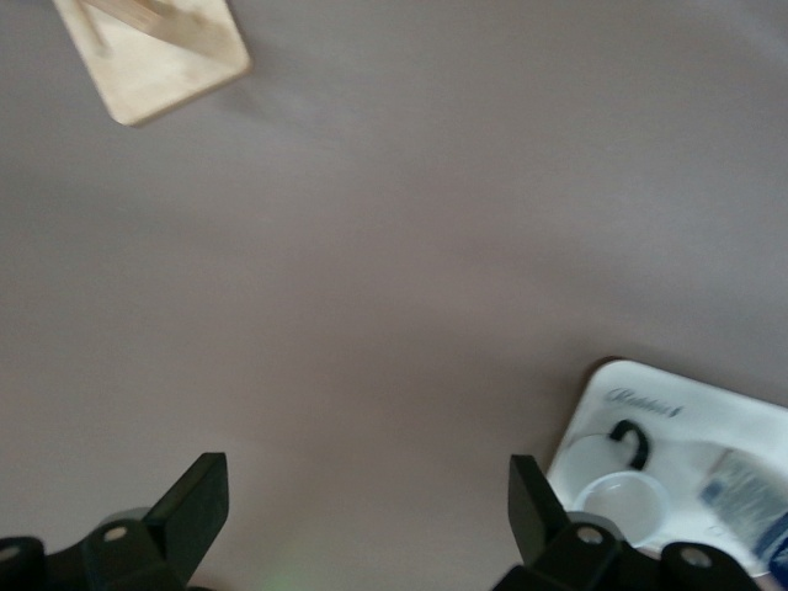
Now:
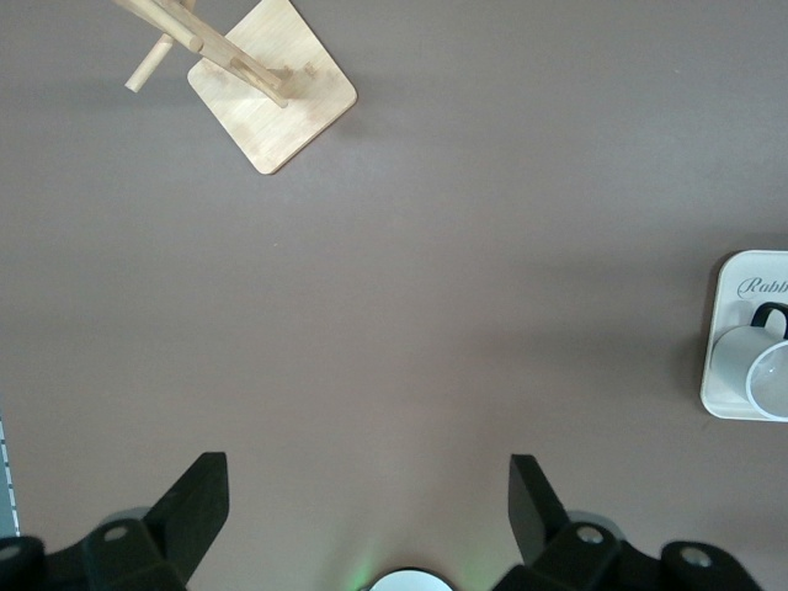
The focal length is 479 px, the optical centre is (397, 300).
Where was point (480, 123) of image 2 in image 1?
[383, 140]
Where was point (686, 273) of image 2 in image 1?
[560, 366]
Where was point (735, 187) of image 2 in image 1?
[633, 291]
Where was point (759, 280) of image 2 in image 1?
[630, 392]
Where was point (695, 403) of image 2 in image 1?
hidden
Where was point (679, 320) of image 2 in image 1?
[540, 411]
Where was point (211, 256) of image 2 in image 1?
[39, 201]
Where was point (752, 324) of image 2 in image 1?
[610, 435]
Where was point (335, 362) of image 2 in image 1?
[163, 359]
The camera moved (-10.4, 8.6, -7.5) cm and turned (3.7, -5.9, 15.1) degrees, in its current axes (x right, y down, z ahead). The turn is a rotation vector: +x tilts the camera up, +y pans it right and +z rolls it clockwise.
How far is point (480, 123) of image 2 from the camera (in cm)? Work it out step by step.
In image 1: (383, 140)
Lens distortion: small
Without the rotation = (383, 140) rotated by (-3.7, 5.9, -15.1) degrees = (395, 176)
Parallax in x = 395 − 480 = -85 px
Pixels from centre = 395 − 397 = -2 px
Depth = (focal length × move right − pixels from centre × move ahead) ÷ parallax = (479 × (-10.4) − (-2) × (-7.5)) ÷ (-85) = (-4981.6 − 15) ÷ (-85) = -4996.6 ÷ (-85) = 58.8 cm
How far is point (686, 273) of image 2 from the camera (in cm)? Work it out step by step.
In image 1: (560, 366)
Lens distortion: small
Without the rotation = (560, 366) rotated by (-3.7, 5.9, -15.1) degrees = (635, 347)
Parallax in y = 347 − 273 = 74 px
Pixels from centre = 347 − 300 = 47 px
Depth = (focal length × move down − pixels from centre × move ahead) ÷ parallax = (479 × 8.6 − 47 × (-7.5)) ÷ 74 = (4119.4 − (-352.5)) ÷ 74 = 4471.9 ÷ 74 = 60.4 cm
